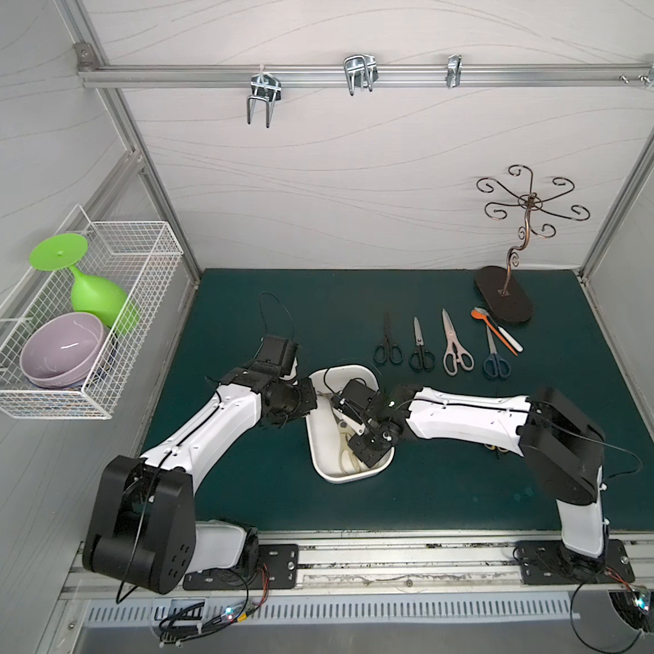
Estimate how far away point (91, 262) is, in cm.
76.9
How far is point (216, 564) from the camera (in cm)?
59.0
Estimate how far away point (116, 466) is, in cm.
43.9
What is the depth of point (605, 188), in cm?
105.2
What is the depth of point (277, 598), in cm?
72.9
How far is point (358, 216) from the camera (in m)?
1.132
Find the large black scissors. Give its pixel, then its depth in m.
(390, 351), 1.060 m
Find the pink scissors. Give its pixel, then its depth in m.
(457, 357), 1.043 m
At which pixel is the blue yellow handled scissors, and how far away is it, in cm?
(495, 365), 102.6 cm
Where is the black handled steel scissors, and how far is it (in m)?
(422, 358), 1.038 m
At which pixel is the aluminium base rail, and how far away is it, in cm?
(386, 564), 77.2 cm
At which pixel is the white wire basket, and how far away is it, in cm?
(70, 335), 62.4 cm
